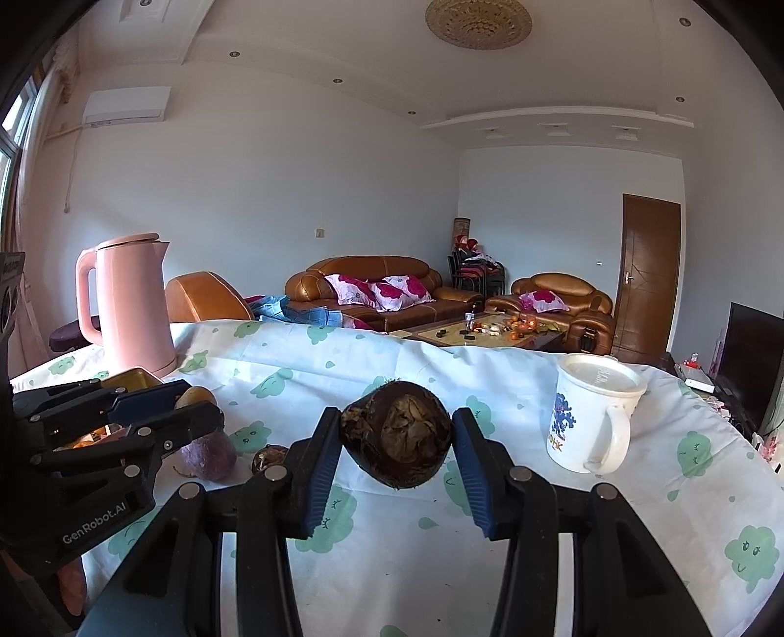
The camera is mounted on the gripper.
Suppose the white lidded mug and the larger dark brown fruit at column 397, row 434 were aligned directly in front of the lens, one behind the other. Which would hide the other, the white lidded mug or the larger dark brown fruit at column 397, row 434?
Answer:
the larger dark brown fruit
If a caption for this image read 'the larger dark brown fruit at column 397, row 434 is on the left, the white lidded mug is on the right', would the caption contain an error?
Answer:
no
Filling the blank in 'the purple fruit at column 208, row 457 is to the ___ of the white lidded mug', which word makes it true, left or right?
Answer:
left
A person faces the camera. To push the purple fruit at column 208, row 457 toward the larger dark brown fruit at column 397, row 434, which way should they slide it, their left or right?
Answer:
left
